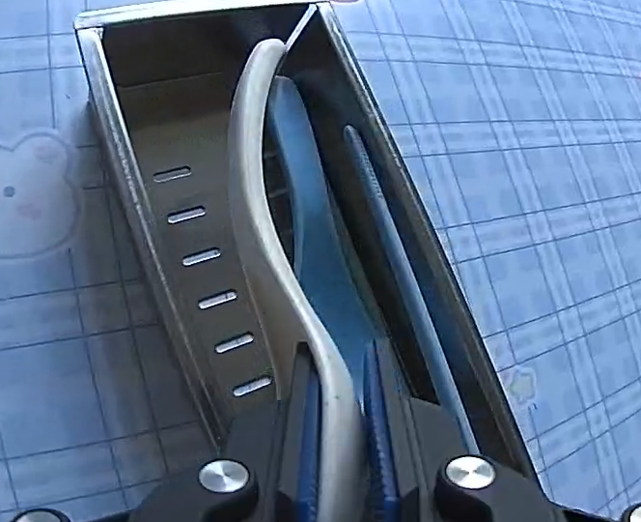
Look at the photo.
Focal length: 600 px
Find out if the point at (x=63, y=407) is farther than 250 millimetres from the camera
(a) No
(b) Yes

(a)

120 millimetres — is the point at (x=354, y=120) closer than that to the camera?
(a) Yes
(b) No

(b)

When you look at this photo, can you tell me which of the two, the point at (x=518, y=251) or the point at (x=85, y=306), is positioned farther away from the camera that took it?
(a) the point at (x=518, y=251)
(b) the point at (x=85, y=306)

(a)

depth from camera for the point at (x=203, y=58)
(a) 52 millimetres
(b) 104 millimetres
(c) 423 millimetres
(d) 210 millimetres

(d)

